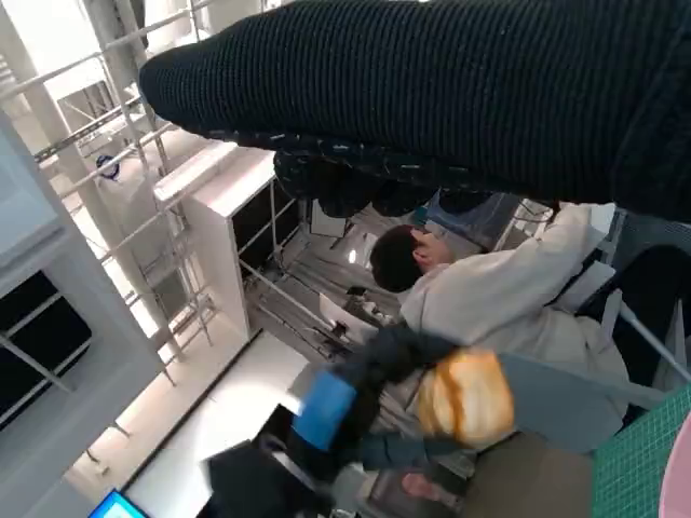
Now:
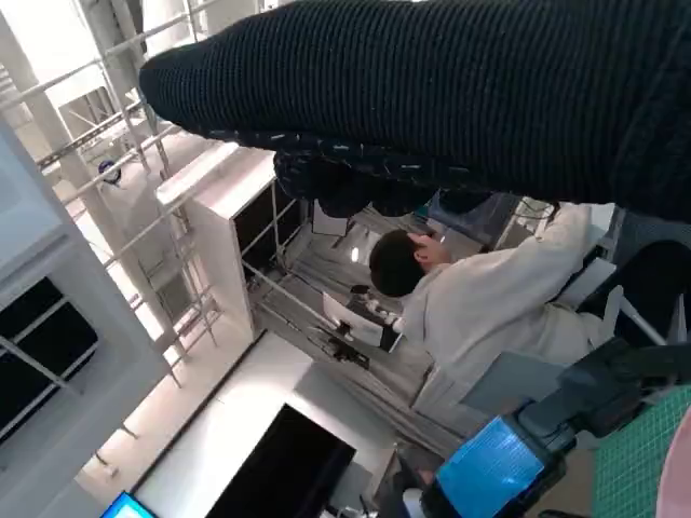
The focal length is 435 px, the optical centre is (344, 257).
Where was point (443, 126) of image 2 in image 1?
on the gripper
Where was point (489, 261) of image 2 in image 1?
[488, 261]
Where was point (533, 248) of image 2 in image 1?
[533, 249]
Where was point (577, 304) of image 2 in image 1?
[575, 308]
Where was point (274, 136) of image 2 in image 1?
on the gripper
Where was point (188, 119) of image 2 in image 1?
on the gripper
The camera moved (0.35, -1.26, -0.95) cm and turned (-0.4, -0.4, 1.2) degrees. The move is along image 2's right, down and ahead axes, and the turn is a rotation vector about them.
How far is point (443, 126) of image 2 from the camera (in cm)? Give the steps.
Same point in image 1: it moves with the camera, so can't triangulate
Depth ~ 6.7 cm
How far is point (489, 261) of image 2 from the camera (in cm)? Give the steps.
Same point in image 1: (488, 261)
Lens distortion: small
Corrected for the turn = (488, 261) rotated by (0.4, 0.4, -1.2) degrees = (491, 255)
Parallax in y = 255 - 261 = -6 px, too small to triangulate
Depth ~ 102.1 cm
